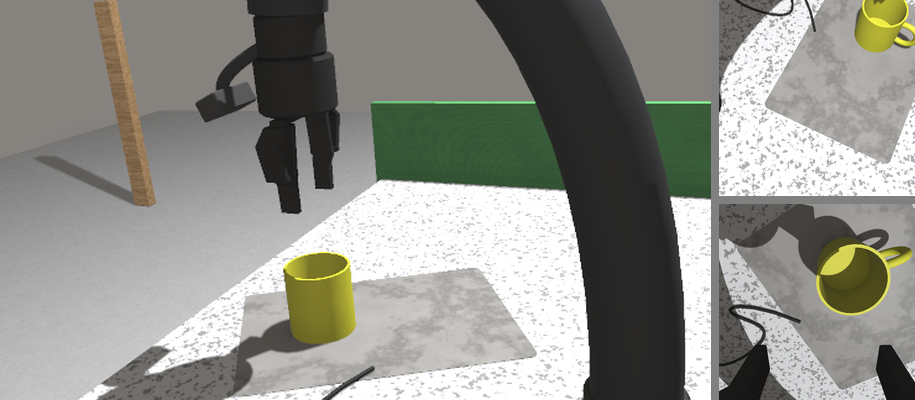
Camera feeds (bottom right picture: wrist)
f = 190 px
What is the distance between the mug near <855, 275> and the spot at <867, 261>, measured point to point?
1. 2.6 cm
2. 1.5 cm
1
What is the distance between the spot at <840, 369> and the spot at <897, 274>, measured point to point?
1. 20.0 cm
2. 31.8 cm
1
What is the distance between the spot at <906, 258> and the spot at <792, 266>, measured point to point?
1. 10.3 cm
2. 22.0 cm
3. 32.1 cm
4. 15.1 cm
4
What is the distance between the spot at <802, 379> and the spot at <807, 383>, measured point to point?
1.2 cm
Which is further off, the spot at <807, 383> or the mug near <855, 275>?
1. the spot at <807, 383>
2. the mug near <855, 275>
1
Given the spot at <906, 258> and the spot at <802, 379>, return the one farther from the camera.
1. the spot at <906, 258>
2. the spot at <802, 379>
2
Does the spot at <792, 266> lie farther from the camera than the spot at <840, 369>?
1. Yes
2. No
2
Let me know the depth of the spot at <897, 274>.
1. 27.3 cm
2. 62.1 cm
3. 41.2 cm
1
